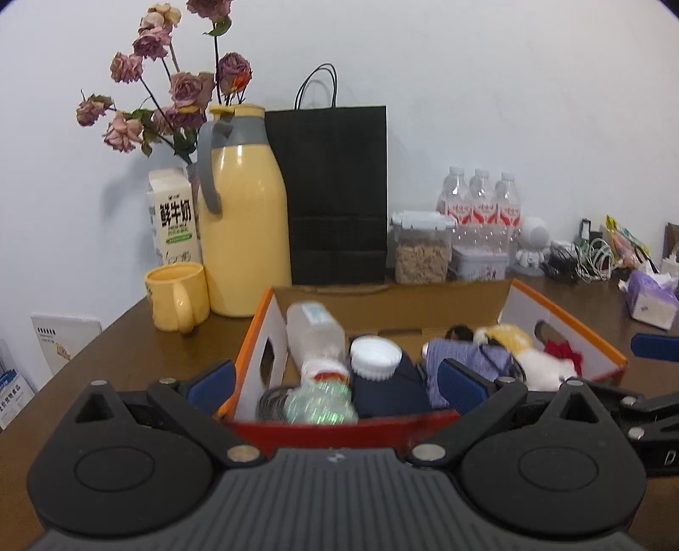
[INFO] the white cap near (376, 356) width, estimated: 39 mm
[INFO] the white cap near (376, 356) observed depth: 242 mm
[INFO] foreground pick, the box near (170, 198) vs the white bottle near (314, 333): the white bottle
